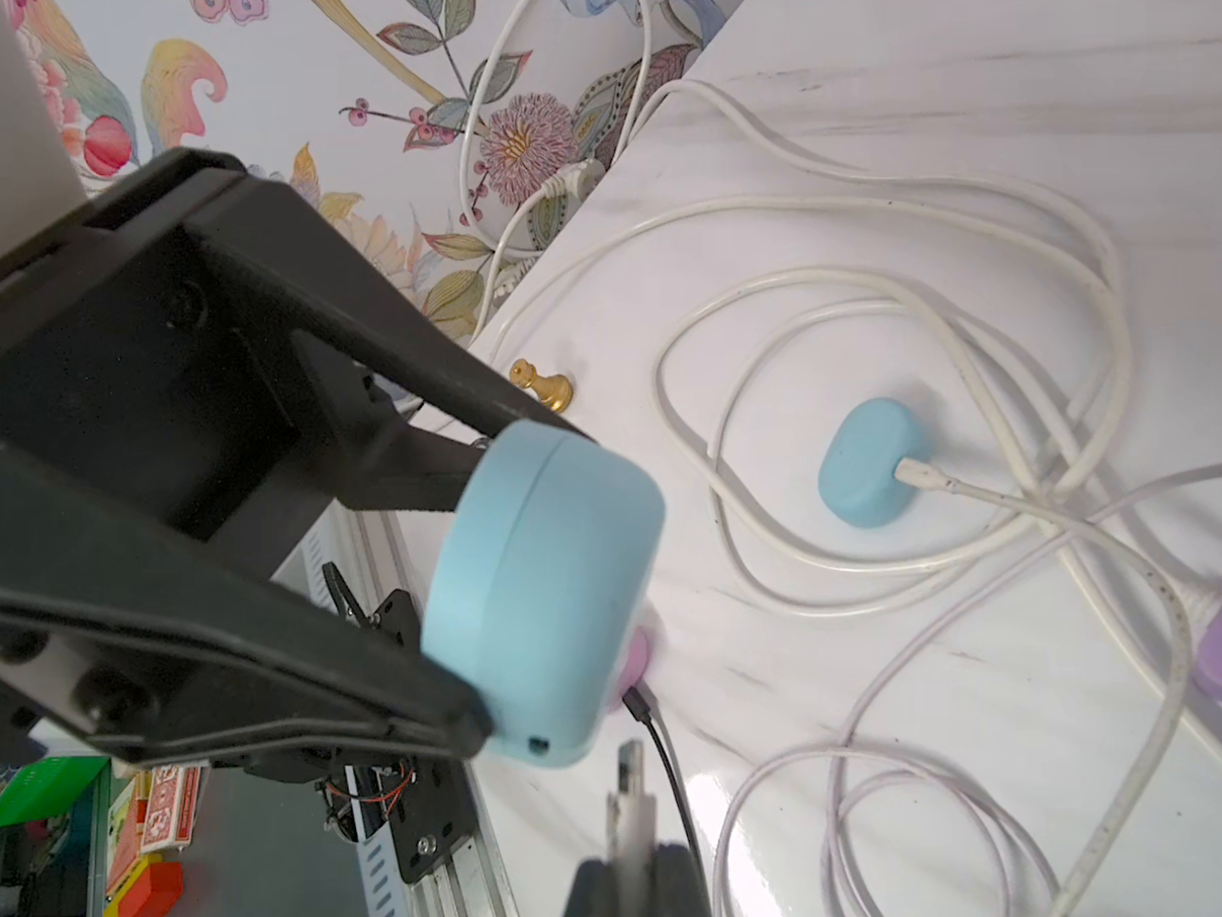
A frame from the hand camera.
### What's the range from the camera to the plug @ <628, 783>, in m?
0.095

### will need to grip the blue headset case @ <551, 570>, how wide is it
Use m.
0.025

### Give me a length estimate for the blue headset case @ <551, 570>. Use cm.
4.1

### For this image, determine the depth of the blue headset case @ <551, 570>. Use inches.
3.2

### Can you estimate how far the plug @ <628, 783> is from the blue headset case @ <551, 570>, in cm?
3.3

